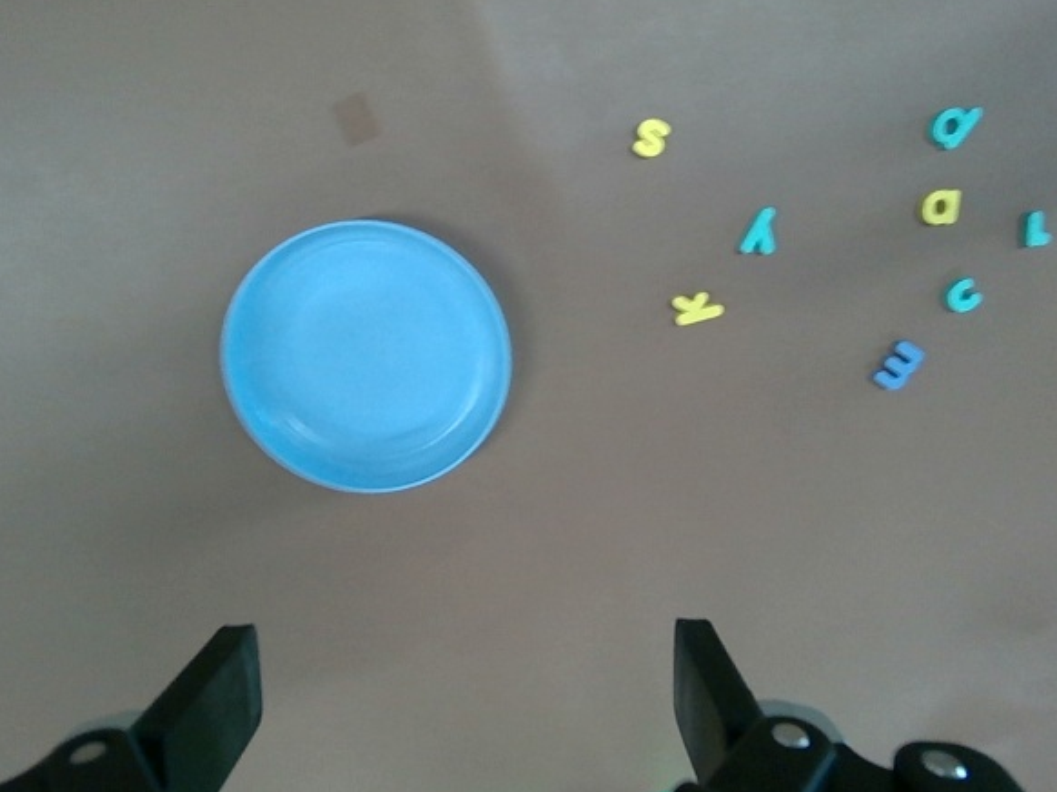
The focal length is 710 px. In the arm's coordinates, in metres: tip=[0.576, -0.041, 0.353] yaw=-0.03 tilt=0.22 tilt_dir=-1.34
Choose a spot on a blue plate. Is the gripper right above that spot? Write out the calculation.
Blue plate: at (369, 356)
Going straight down, the gripper lands at: (469, 309)
Offset right in the image ≈ -0.074 m
Offset up in the image ≈ -0.033 m
Image right, in the arm's axes = (cos(yaw), sin(yaw)) = (cos(-0.03), sin(-0.03)) = (1.000, -0.030)
Image up, in the arm's axes = (-sin(yaw), cos(yaw)) = (0.030, 1.000)
Move = offset right × image right + offset up × image up = -0.074 × (1.000, -0.030) + (-0.033) × (0.030, 1.000) = (-0.075, -0.031) m
New position = tip + move = (0.576, -0.041) + (-0.075, -0.031) = (0.501, -0.072) m
Length of the move = √((-0.075)² + (-0.031)²) = 0.081 m
Lined up (within 0.02 m)? 0.081 ≥ 0.02, so no
